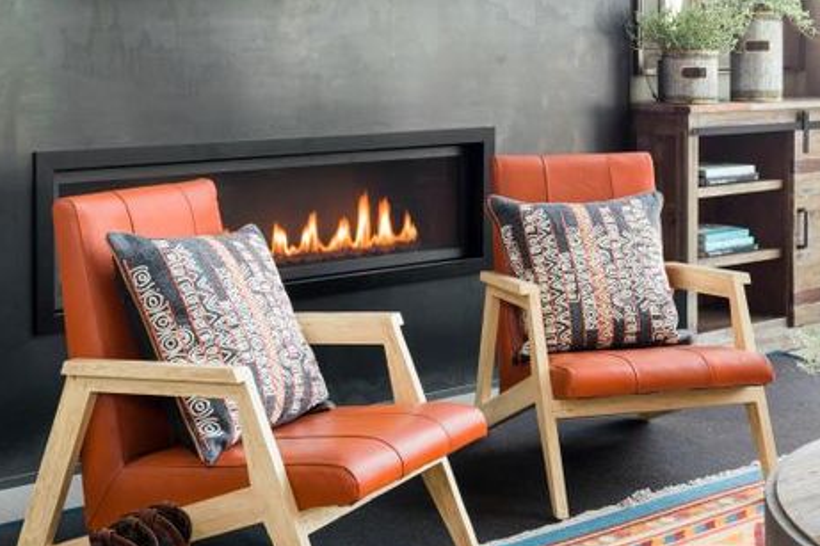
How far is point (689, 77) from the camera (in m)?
4.773
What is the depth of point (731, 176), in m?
4.809
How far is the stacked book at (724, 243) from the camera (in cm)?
483.6
